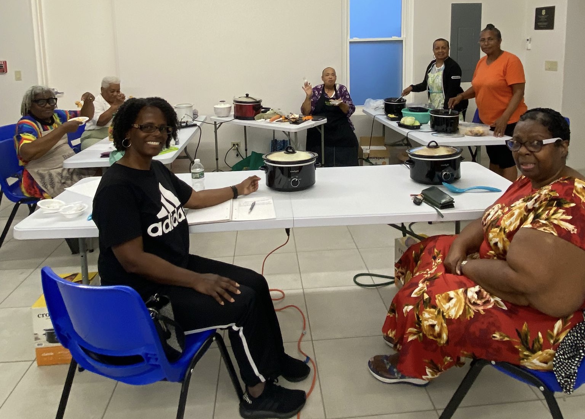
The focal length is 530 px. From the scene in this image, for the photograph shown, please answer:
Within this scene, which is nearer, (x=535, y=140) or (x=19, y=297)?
(x=535, y=140)

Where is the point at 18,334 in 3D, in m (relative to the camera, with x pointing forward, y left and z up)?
(2.57, 1.33, -0.60)

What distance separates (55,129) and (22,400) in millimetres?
1795

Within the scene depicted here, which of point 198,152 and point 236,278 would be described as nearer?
point 236,278

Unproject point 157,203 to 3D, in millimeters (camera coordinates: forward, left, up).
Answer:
(1792, 458, 21)

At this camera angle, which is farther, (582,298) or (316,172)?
(316,172)

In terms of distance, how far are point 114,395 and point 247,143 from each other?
425 centimetres

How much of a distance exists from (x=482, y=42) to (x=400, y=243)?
2079 millimetres

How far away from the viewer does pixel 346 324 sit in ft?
8.47

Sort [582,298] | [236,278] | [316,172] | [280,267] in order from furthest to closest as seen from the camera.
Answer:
1. [280,267]
2. [316,172]
3. [236,278]
4. [582,298]

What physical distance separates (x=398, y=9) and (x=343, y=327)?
174 inches

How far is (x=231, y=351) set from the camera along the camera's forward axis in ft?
7.98

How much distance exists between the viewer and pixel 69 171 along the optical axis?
3451 mm

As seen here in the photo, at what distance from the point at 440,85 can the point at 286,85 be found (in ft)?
5.69

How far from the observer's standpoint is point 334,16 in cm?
575

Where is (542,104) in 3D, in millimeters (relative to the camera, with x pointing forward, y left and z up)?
(5434, -2565, 1074)

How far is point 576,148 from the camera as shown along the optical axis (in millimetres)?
5293

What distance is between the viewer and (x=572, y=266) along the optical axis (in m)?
1.46

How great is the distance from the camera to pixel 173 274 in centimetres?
178

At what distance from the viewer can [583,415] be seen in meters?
1.89

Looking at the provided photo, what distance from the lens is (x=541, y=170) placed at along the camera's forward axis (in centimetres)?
166

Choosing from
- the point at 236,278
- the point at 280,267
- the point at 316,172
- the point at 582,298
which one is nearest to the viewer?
the point at 582,298

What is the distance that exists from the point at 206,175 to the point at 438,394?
1.53m
